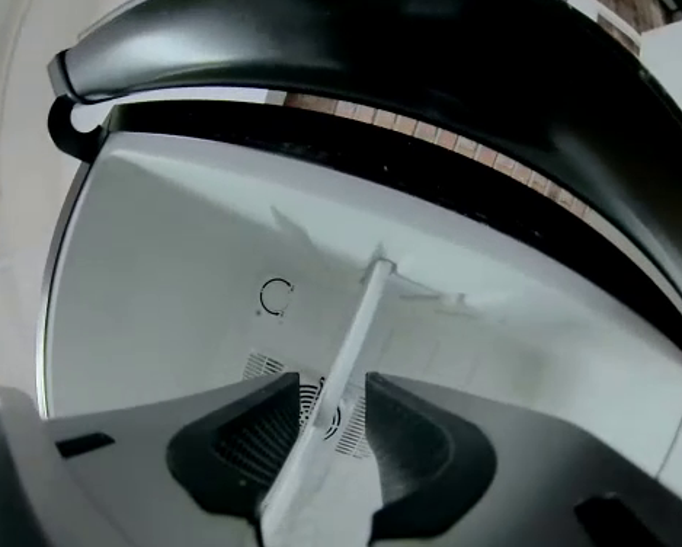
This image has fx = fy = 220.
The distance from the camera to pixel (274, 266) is 26.5 centimeters.
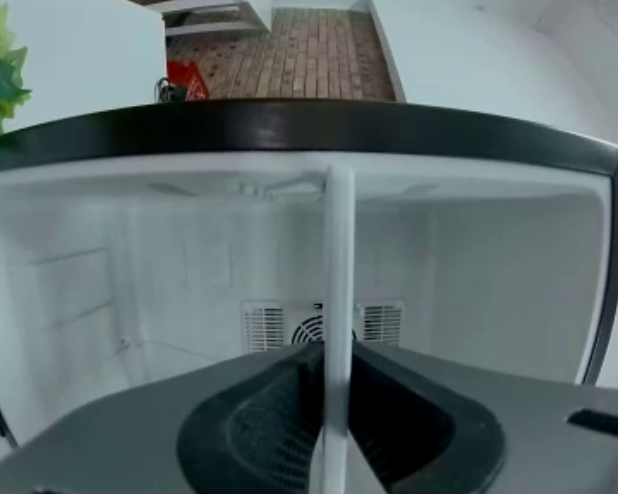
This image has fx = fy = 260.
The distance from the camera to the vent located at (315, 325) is 30.7 centimeters.
